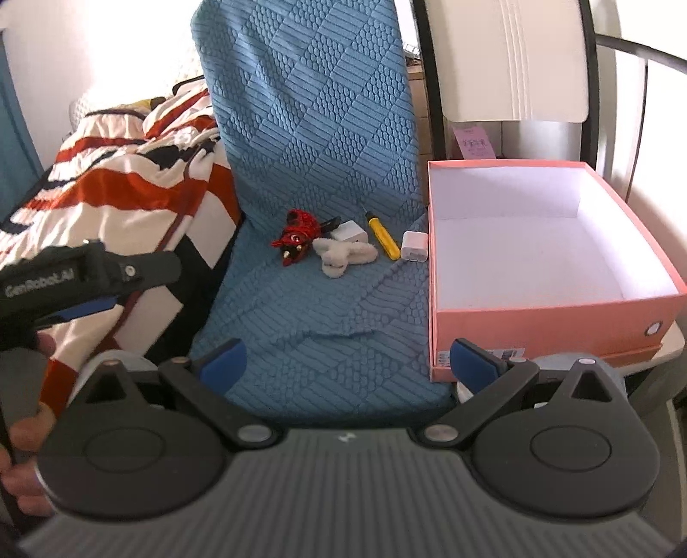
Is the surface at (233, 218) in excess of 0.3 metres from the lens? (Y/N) Y.
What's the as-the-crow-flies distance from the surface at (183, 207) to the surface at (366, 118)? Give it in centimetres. 32.4
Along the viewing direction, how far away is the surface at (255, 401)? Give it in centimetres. 33.1
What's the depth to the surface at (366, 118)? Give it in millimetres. 468
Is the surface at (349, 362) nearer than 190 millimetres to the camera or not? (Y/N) N.
